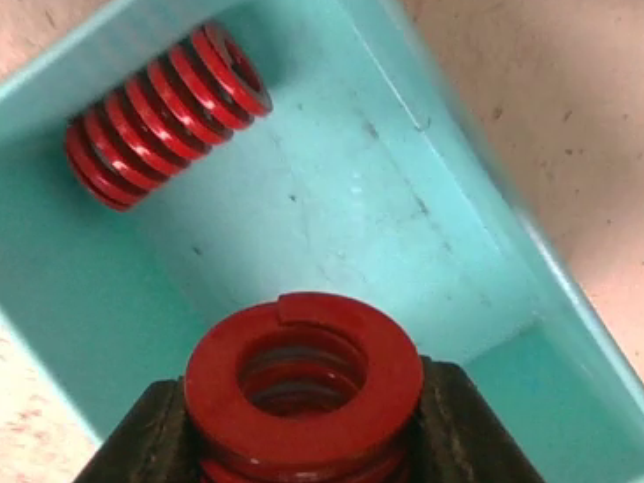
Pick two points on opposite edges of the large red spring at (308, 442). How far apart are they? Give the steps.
Real size ≈ 2.4 cm
Opposite edges: (204, 442), (409, 442)
Size in pixels = 409 − 204 = 205 px
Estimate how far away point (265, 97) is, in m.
0.19
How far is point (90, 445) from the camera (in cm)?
22.9
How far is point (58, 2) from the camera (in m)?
0.20
